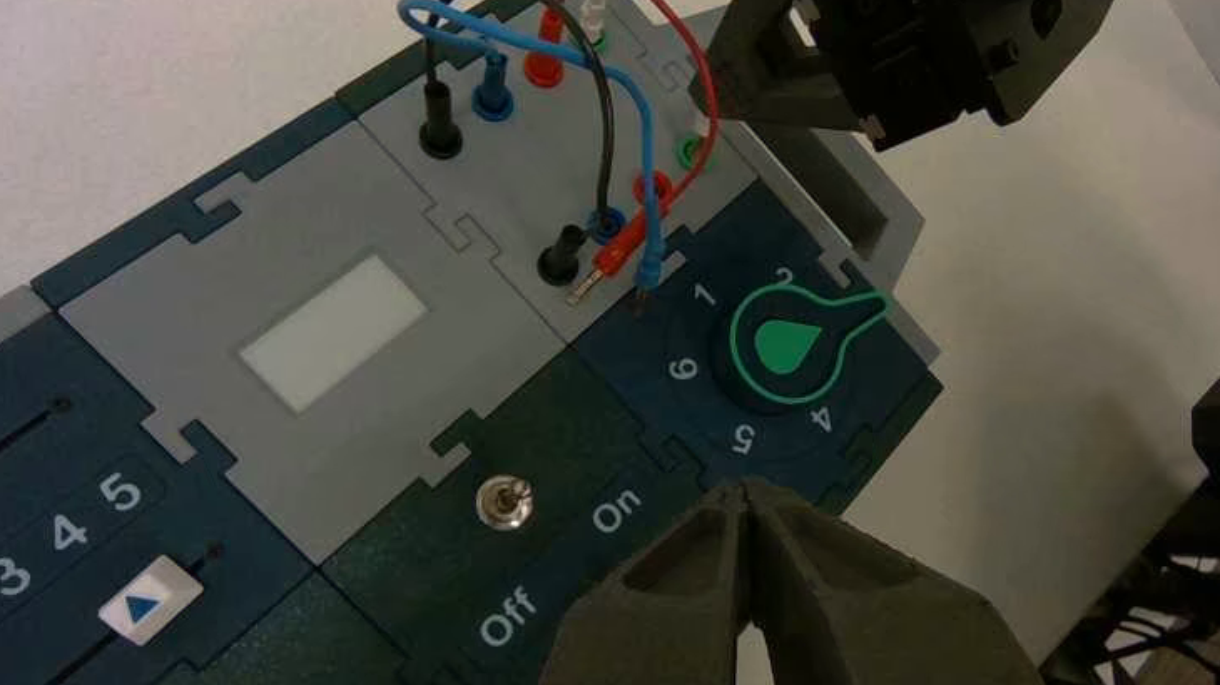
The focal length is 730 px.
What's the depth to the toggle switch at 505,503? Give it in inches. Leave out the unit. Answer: 8.8
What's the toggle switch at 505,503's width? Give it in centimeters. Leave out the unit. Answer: 1.7
